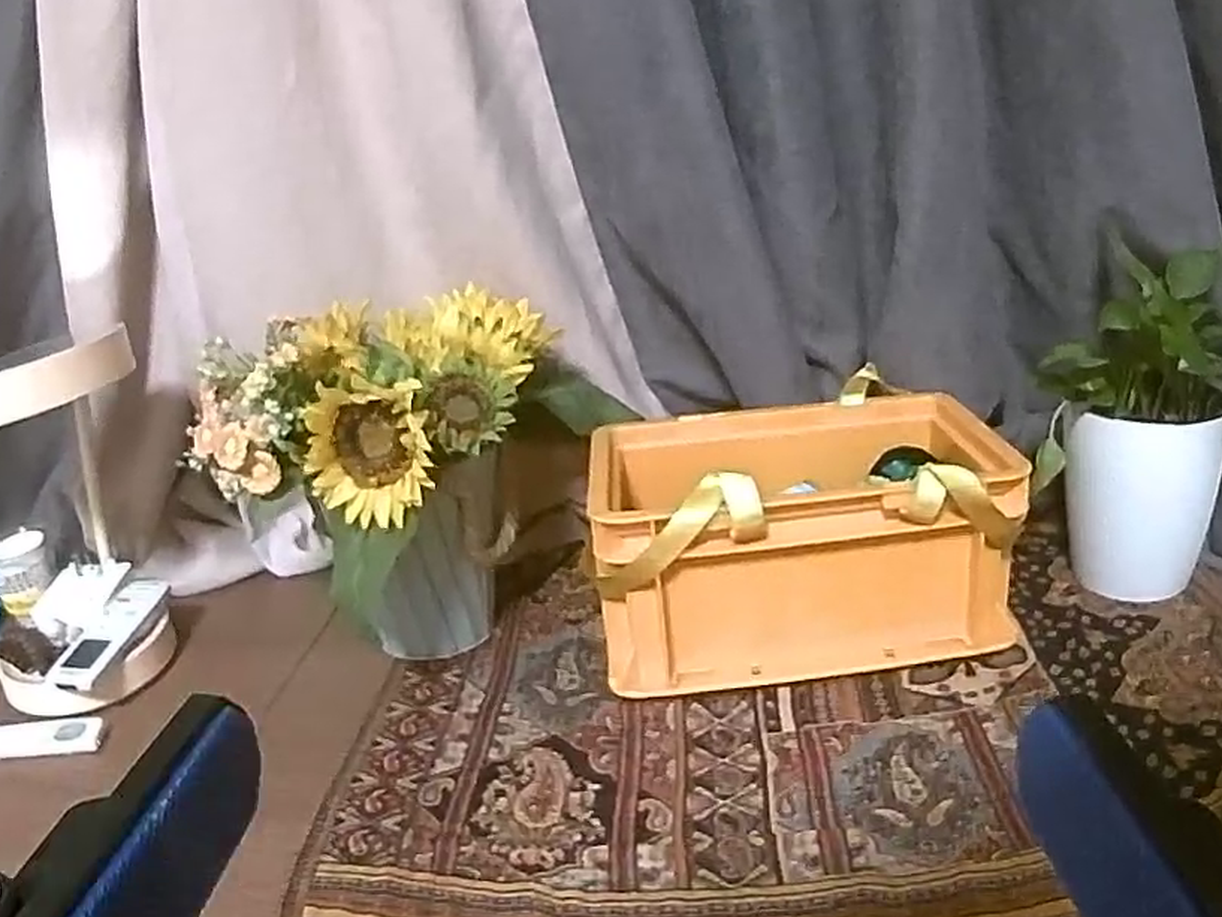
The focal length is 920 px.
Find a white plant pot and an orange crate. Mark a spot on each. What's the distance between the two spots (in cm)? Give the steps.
White plant pot: pixel (1141, 485), depth ≈ 61.4 cm
Orange crate: pixel (842, 587), depth ≈ 60.0 cm
Offset across the image ≈ 24.8 cm
Depth offset = 61.4 - 60.0 = 1.4 cm
Straight-line distance = √(offset across the image² + depth offset²) = √(24.8² + 1.4²) = 24.8 cm
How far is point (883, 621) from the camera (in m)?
0.612
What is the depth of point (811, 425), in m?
0.736
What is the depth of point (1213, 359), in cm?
58.9
